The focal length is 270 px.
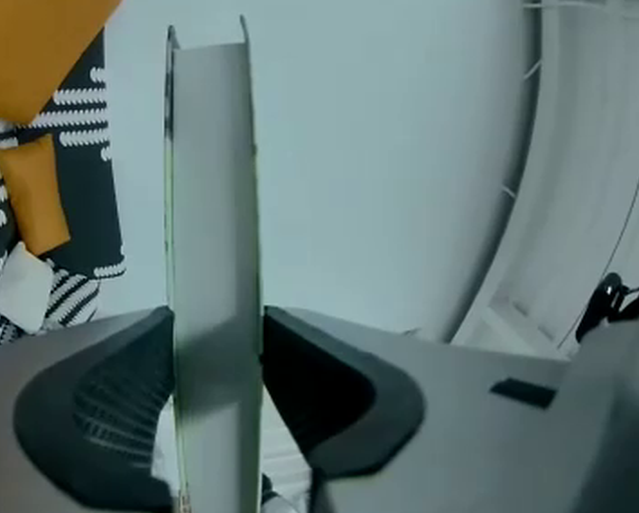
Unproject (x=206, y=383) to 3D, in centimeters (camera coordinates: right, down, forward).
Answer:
(-4.6, 5.9, 11.6)

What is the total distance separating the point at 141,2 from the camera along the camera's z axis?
457 millimetres

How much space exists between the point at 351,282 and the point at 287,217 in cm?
52.9

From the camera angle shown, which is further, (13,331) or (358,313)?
(358,313)

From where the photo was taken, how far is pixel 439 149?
1.231 meters

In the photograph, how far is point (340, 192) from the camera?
1.128 metres

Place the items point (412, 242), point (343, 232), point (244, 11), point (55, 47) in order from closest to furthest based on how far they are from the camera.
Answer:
1. point (55, 47)
2. point (244, 11)
3. point (343, 232)
4. point (412, 242)

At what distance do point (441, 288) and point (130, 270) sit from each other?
174.8 centimetres

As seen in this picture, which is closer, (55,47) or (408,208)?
(55,47)

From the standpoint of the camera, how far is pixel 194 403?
11.7 cm

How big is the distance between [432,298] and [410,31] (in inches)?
59.05

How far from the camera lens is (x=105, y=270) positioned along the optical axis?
84.0 cm

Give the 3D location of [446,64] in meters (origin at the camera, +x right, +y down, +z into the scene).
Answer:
(0.614, -0.765, 1.020)

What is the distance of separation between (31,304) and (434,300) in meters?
2.028

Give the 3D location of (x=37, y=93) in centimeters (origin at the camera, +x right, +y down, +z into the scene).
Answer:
(-70.5, -38.6, 35.7)

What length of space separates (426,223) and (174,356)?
1.478 meters

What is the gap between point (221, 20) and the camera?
59.9 cm

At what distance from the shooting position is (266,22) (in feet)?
2.169

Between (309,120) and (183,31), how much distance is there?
1.759ft

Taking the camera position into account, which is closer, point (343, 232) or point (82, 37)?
point (82, 37)

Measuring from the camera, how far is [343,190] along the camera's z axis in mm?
1130

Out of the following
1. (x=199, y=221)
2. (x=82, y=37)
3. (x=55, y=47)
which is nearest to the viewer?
(x=199, y=221)

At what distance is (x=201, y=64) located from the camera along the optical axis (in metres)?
0.092
